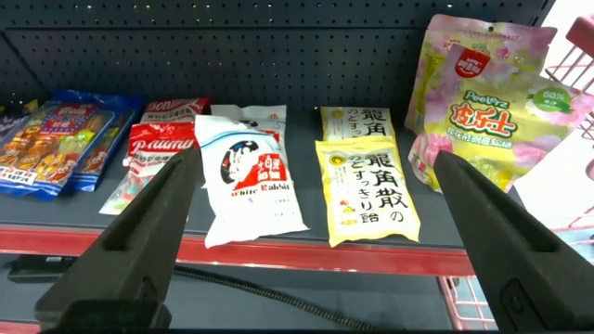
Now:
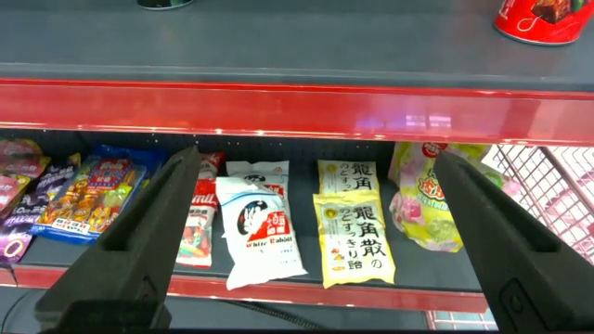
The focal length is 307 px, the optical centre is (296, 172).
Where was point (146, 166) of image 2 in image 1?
[114, 112]
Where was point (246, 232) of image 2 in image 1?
[232, 180]
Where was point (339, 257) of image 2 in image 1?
[349, 209]
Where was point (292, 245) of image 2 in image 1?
[290, 194]
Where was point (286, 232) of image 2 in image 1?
[282, 178]
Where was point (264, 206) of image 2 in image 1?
[255, 147]
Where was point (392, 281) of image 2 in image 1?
[416, 237]
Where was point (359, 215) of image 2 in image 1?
[373, 162]
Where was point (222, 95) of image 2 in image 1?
out of view
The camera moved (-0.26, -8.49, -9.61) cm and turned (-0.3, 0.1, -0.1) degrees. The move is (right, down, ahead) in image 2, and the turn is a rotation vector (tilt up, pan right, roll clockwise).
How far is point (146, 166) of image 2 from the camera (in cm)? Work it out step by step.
Match in image 1: (114, 112)
Lens distortion: small
With the camera's turn undone = (114, 112) rotated by (0.3, -0.1, 0.1) degrees = (113, 110)
Shift in y = 110 - 166 = -56 px
Pixels from centre = 110 - 172 = -62 px
Depth = (focal length * move down - pixels from centre * move ahead) / shift = (307 * (-8.49) - (-62) * (-9.61)) / (-56) = (-2606.43 - 595.82) / (-56) = -3202.25 / (-56) = 57.2 cm
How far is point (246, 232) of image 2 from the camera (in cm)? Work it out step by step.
Match in image 1: (232, 180)
Lens distortion: small
With the camera's turn undone = (232, 180) rotated by (0.3, -0.1, 0.1) degrees = (231, 178)
Shift in y = 178 - 232 = -54 px
Pixels from centre = 178 - 172 = 6 px
Depth = (focal length * move down - pixels from centre * move ahead) / shift = (307 * (-8.49) - 6 * (-9.61)) / (-54) = (-2606.43 - (-57.66)) / (-54) = -2548.77 / (-54) = 47.2 cm
